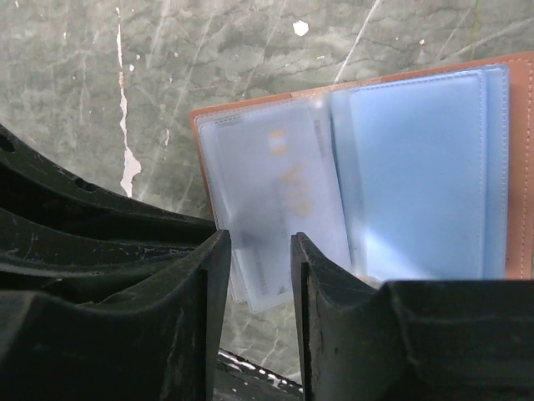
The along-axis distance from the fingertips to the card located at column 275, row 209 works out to 1.3 cm.
